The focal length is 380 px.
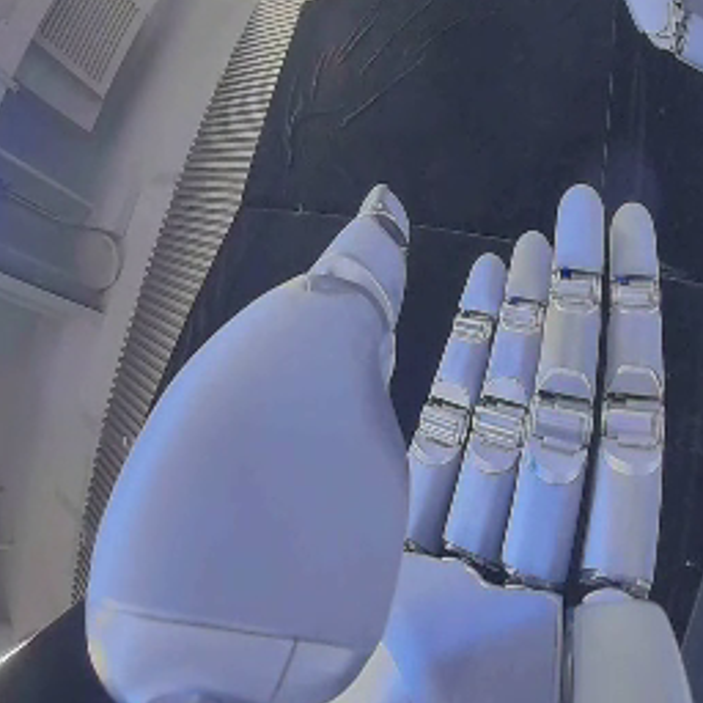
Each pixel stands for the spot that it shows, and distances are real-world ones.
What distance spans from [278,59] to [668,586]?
1676mm

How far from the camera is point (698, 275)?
47.9 cm

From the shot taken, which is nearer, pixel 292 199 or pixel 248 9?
pixel 292 199

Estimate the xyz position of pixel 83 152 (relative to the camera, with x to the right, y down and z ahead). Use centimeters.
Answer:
(-157.1, -91.1, 173.4)

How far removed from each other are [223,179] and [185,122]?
0.579m

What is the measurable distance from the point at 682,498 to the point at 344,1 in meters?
1.500

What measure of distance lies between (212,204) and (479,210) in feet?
3.175

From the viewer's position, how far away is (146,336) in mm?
1356

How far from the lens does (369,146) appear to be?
924 millimetres

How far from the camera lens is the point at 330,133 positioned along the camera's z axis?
3.324ft

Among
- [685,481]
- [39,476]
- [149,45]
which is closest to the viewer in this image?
[685,481]

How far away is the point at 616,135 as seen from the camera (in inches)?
23.29

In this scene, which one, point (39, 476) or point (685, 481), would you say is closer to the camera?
point (685, 481)

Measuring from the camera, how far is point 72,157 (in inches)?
66.21

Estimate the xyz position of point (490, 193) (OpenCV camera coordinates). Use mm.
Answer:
(293, -267, 725)

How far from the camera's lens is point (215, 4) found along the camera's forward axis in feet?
5.620

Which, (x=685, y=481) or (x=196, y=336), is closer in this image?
(x=685, y=481)

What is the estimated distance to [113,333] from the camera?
1526mm

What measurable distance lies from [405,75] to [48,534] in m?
2.224

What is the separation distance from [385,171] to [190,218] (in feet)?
2.808

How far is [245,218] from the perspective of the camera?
3.745 ft

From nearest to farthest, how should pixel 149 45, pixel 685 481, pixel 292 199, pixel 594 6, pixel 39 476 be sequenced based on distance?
pixel 685 481, pixel 594 6, pixel 292 199, pixel 39 476, pixel 149 45

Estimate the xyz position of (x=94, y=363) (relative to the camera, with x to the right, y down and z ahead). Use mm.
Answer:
(-1251, 57, 1575)
